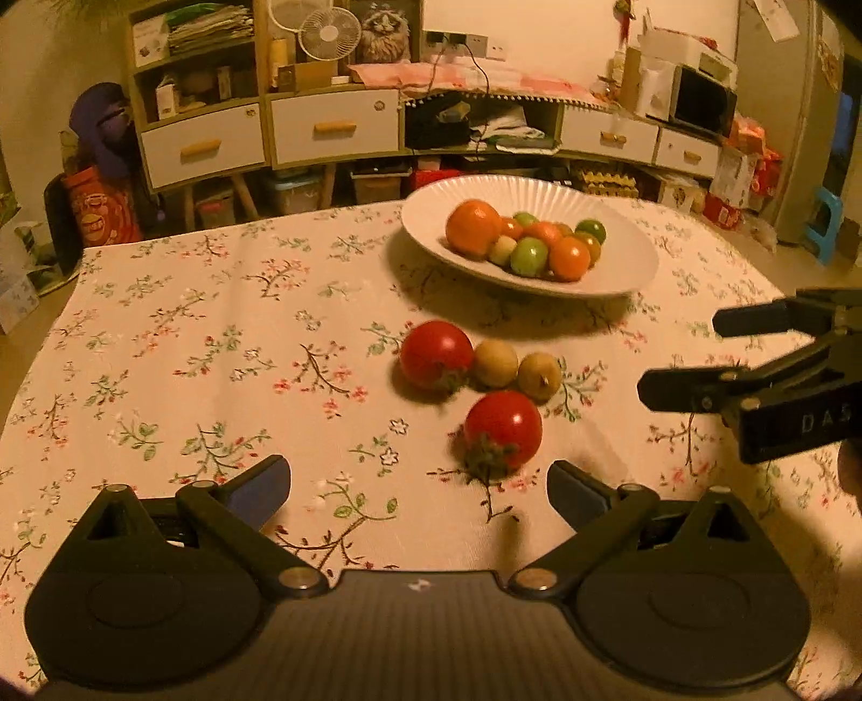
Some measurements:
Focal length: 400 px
In the real world, how wide is the red tomato at (435, 351)?
3.8 cm
I need to know which of the large orange at (474, 227) and the red tomato at (435, 351) is farther from the camera.
the large orange
how far away is the heaped white plate at (626, 266) from the camera in this shot
28.0 cm
